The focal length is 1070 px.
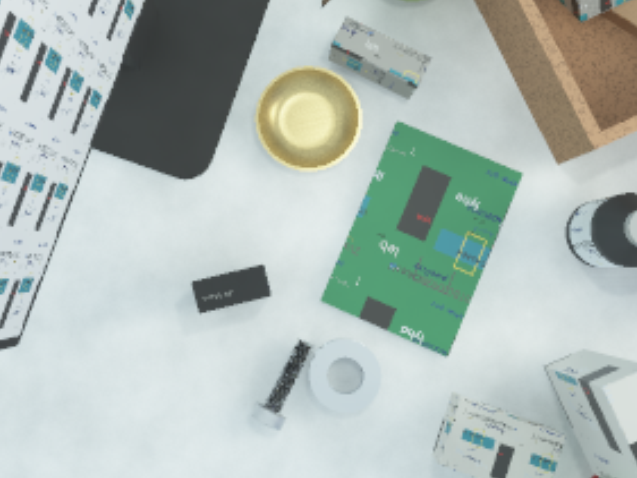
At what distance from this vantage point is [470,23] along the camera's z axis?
3.247 ft

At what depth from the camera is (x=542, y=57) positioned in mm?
881

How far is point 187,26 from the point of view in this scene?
0.972 meters

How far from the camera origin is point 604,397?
811 millimetres

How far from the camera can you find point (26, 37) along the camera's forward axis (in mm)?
576

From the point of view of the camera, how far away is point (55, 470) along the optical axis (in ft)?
3.170
